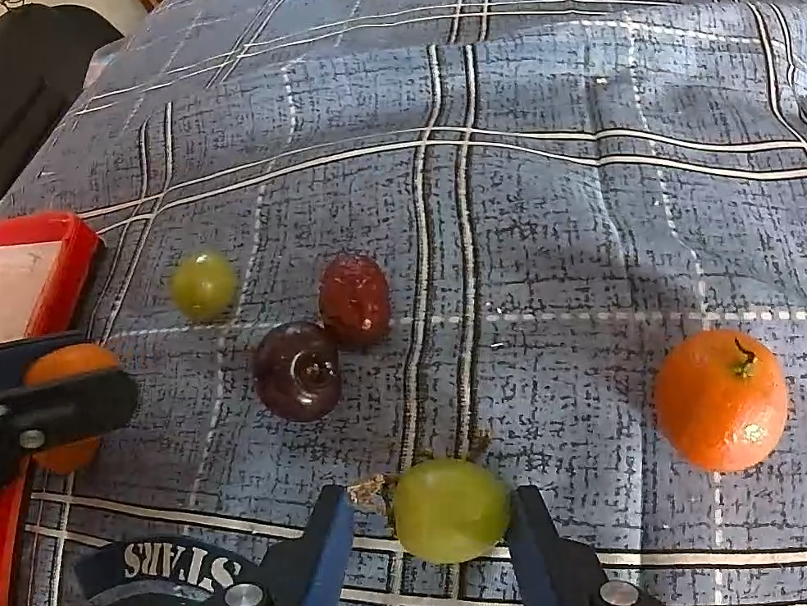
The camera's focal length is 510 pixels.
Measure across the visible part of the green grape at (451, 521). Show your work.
Real size ≈ 2.6 cm
Edge pixels: (451, 458), (451, 564)
Size in pixels = 564 − 458 = 106 px
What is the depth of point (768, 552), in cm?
10.6
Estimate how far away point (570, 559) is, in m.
0.09
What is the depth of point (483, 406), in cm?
13.9
